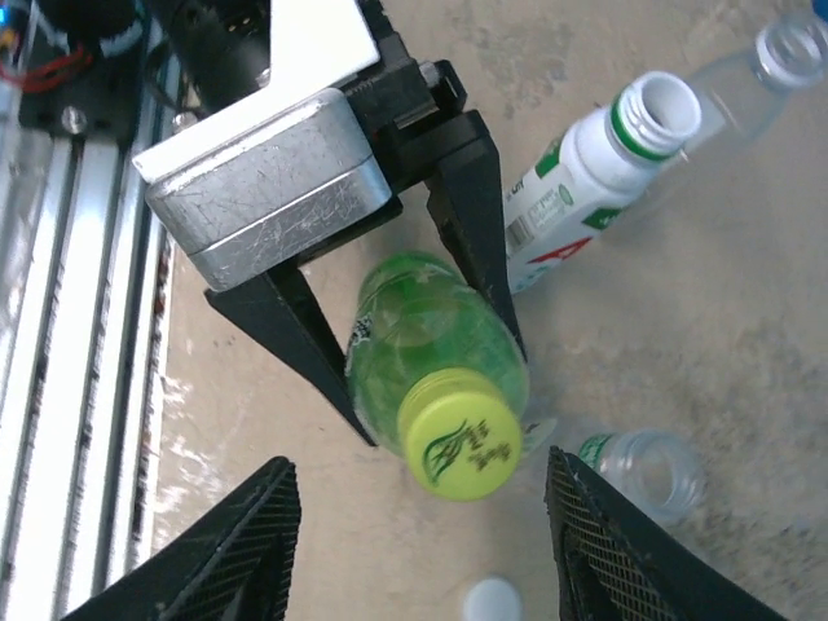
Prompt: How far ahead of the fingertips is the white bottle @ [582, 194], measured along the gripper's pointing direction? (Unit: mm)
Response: 196

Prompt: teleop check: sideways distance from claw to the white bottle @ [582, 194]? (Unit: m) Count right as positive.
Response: 0.085

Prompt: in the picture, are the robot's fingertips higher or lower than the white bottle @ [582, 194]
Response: lower

